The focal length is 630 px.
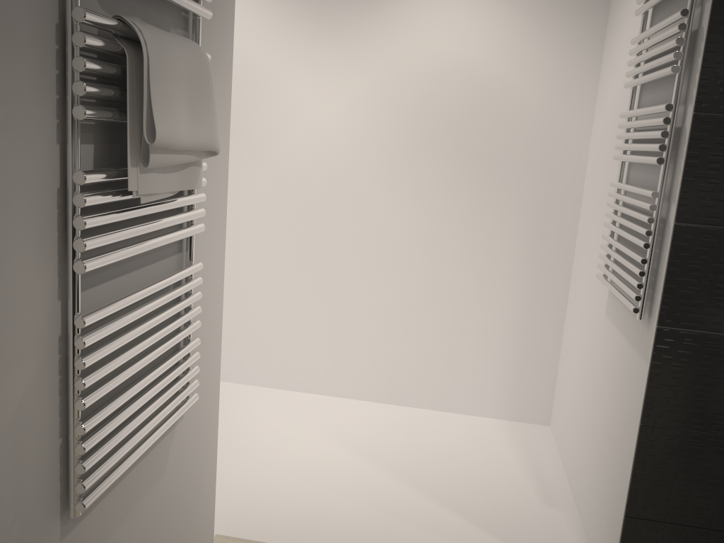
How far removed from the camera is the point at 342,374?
3099mm

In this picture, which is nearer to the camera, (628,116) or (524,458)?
(628,116)

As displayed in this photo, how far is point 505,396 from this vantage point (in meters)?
2.99

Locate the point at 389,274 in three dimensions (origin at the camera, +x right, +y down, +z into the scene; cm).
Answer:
(13, 11, 298)

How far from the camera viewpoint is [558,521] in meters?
2.23

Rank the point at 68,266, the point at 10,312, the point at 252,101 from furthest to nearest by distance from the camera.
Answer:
the point at 252,101 → the point at 68,266 → the point at 10,312

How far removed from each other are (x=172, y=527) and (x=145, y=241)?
0.79 metres

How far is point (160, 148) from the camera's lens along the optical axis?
1.08 meters

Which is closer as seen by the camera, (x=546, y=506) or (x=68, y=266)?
(x=68, y=266)

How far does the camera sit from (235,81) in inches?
116

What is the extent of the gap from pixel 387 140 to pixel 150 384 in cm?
182

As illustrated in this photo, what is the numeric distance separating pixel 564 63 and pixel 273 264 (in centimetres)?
161

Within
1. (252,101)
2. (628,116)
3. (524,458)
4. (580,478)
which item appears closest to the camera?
(628,116)

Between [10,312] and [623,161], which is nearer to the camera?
[10,312]

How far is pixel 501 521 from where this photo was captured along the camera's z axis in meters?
2.20

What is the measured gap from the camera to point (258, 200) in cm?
301

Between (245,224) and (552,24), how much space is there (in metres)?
1.66

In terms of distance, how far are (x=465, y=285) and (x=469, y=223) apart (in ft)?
0.95

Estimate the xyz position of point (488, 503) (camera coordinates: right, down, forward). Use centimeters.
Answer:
(46, 93, 230)

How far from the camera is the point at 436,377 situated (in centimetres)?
303

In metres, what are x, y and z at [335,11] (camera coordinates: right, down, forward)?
(-0.12, -1.07, 2.81)

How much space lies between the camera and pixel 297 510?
2170 mm

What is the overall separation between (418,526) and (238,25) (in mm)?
2247
